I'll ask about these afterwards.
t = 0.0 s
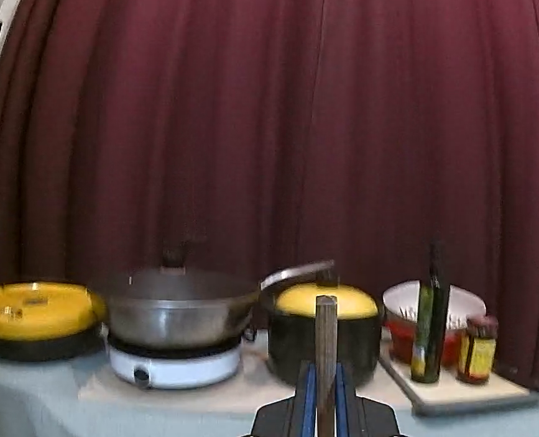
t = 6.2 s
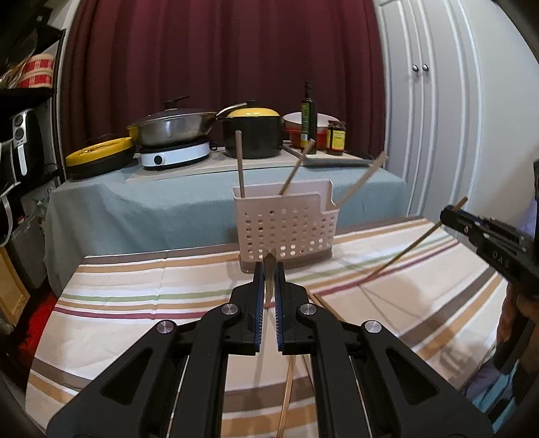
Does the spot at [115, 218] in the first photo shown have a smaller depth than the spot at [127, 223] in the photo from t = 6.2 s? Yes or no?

No

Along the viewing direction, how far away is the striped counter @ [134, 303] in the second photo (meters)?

~0.285 meters

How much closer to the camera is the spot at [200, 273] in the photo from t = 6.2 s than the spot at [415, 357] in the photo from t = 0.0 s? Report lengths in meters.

0.273 meters

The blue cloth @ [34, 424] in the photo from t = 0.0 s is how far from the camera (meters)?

~0.465 meters

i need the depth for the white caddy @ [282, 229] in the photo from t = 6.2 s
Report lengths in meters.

~0.349 meters

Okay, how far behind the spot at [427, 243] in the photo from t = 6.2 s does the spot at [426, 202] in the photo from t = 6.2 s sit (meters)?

~0.406 meters

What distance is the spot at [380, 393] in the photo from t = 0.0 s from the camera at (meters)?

~0.621 meters

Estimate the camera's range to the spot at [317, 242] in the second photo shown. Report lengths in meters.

~0.383 meters

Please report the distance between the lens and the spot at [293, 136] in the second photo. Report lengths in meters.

~0.808 meters

